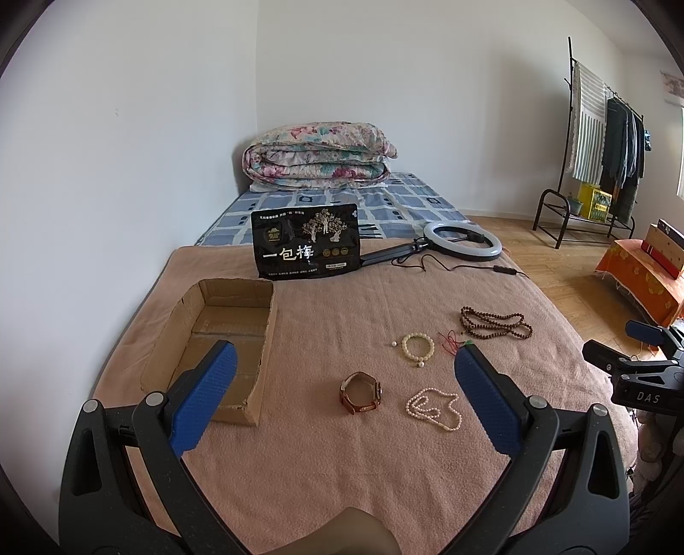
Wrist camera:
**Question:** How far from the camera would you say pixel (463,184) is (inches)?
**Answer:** Around 68.8 inches.

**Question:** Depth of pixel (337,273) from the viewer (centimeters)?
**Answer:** Around 59.9 centimeters.

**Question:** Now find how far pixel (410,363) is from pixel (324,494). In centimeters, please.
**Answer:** Around 23.5 centimeters.

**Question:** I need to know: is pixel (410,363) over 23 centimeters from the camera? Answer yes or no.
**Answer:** Yes.

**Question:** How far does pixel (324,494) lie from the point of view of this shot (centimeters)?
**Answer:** Around 21.7 centimeters.

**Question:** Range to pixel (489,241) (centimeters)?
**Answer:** Around 73.8 centimeters.

